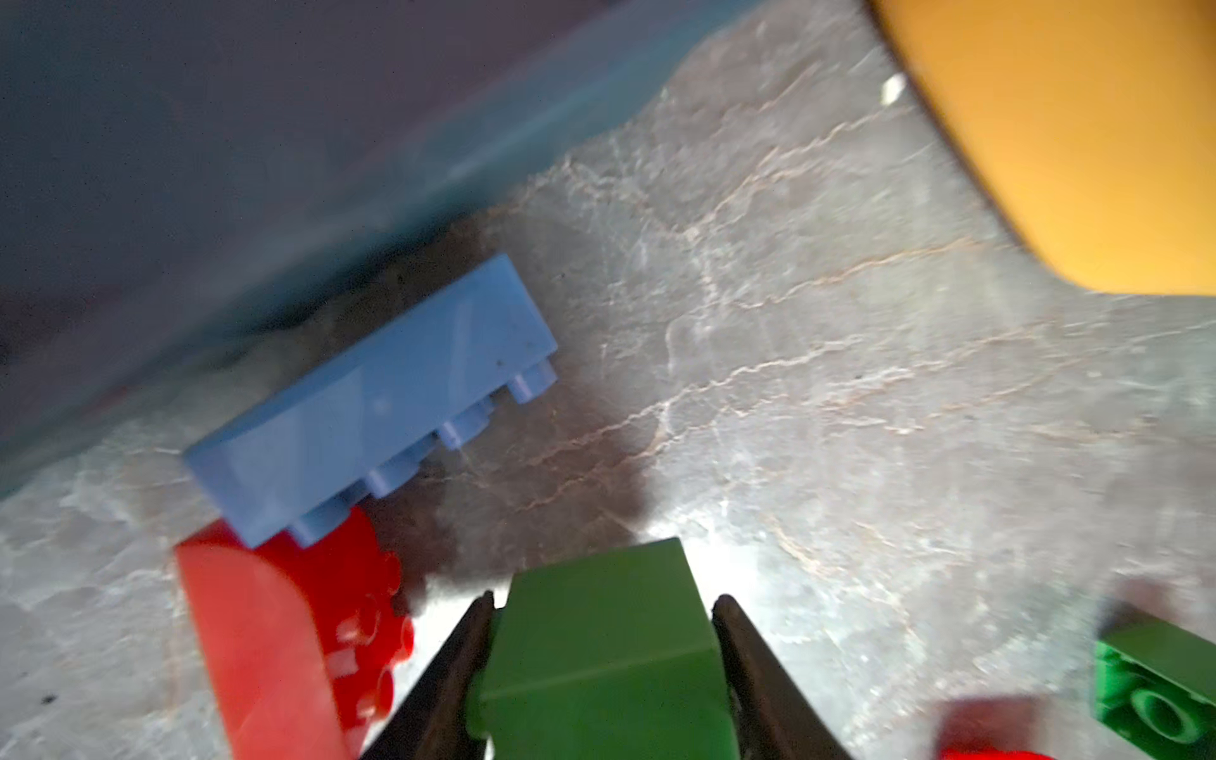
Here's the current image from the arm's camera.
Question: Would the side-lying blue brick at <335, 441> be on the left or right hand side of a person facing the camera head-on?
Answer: right

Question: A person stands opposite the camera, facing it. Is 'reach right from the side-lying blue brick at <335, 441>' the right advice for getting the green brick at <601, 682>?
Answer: no

